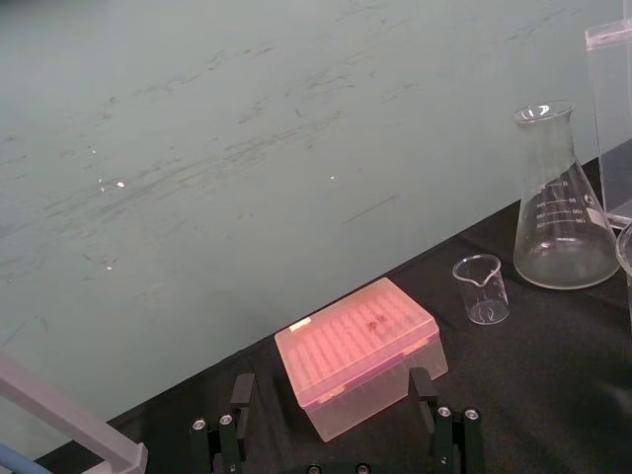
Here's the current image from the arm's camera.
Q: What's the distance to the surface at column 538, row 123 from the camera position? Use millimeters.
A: Roughly 304 mm.
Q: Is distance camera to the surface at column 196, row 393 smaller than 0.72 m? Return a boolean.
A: True
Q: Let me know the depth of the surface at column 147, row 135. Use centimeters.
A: About 55.5 cm from the camera.
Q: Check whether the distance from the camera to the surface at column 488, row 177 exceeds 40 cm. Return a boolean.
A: True
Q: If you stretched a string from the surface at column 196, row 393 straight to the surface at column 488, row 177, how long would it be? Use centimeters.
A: Around 64.2 cm.
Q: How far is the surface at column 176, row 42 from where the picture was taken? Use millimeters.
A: Roughly 535 mm.
